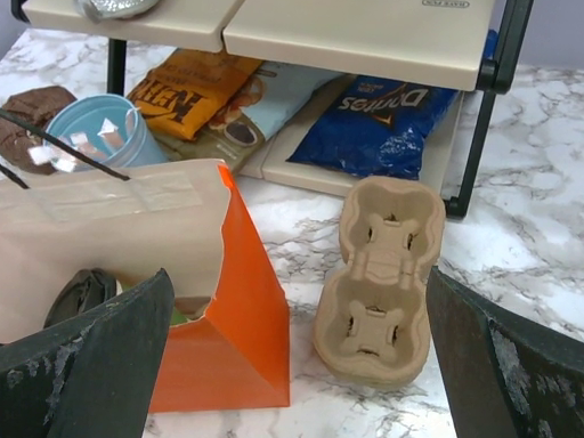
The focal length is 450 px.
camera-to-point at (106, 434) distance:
0.105m.
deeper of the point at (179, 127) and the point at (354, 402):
The point at (179, 127).
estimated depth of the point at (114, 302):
0.119m.
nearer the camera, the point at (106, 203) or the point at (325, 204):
The point at (106, 203).
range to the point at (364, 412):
0.447m.
